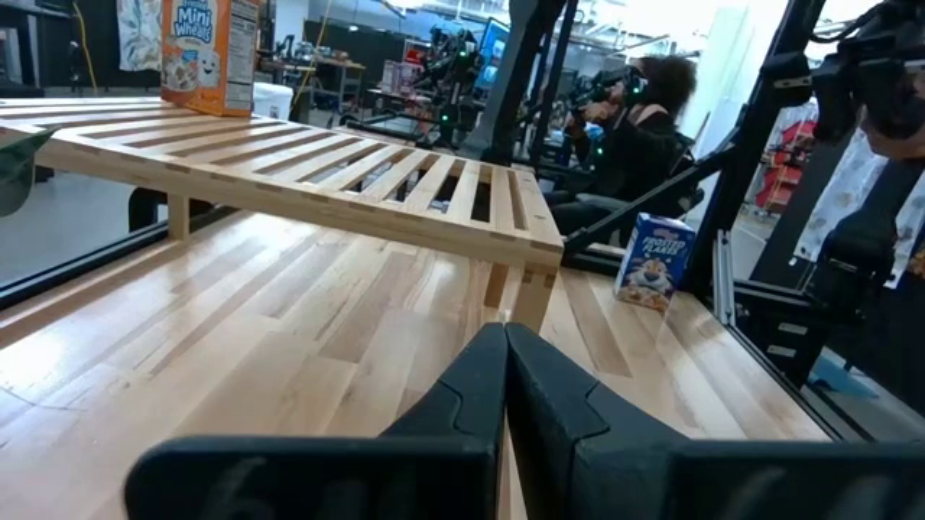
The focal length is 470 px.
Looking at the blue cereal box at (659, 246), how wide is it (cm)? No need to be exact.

Looks like 8 centimetres.

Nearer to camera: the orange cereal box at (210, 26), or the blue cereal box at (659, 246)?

The orange cereal box is closer to the camera.

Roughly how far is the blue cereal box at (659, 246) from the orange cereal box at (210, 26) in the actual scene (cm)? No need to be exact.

It comes to 58 centimetres.

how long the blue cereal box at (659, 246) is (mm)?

Best guess, 124 millimetres.

